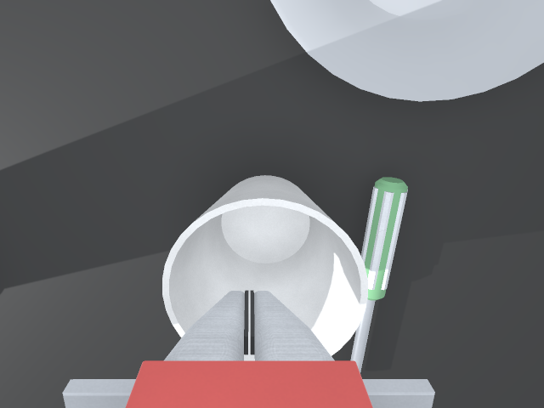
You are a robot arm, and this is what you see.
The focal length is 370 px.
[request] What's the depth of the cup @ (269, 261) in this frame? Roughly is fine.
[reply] The cup @ (269, 261) sits about 244 millimetres away.
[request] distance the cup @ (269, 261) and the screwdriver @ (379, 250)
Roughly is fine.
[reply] Approximately 70 millimetres.
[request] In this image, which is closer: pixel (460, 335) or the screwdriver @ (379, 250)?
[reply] the screwdriver @ (379, 250)
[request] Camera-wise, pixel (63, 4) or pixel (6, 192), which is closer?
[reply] Pixel (63, 4).
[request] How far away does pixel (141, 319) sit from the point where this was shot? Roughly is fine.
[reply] I'd say 264 millimetres.
